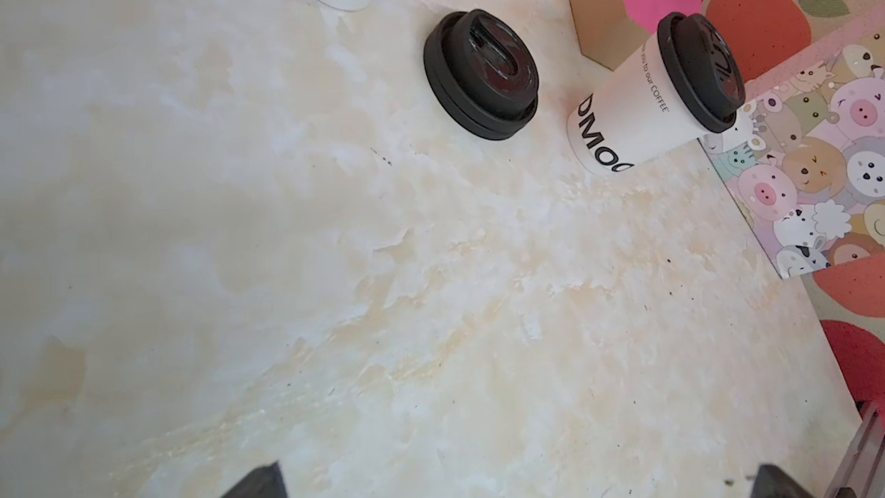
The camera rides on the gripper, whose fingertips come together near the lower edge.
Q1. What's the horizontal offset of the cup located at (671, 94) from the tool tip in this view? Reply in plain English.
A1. Looks like 11.2 cm to the right.

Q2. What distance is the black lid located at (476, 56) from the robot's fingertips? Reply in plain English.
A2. The fingertips are 27.0 cm from the black lid located at (476, 56).

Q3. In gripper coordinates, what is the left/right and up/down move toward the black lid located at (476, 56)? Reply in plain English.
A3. The alignment correction needed for the black lid located at (476, 56) in the end effector's frame is 2.1 cm to the left and 3.1 cm up.

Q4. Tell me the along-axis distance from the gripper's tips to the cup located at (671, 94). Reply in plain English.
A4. 26.7 cm ahead.

